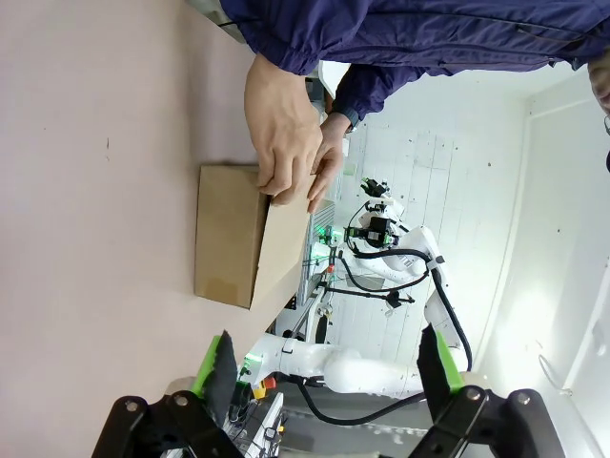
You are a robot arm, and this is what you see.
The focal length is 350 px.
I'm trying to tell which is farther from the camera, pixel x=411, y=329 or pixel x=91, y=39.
pixel x=411, y=329
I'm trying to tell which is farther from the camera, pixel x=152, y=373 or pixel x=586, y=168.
pixel x=586, y=168
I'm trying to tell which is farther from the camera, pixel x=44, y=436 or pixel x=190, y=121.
pixel x=190, y=121
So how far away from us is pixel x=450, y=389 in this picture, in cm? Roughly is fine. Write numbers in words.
eleven centimetres
